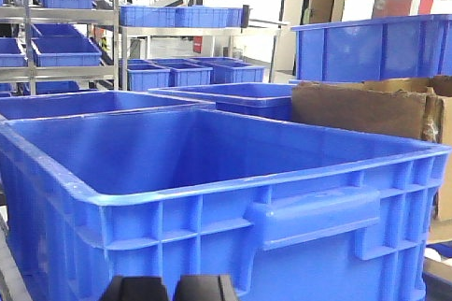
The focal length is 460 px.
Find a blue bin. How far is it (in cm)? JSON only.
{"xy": [315, 222], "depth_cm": 31.6}
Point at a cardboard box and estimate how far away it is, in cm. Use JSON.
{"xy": [420, 108], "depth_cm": 58.0}
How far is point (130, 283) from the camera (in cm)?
10.5
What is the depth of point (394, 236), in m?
0.375
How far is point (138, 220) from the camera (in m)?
0.269
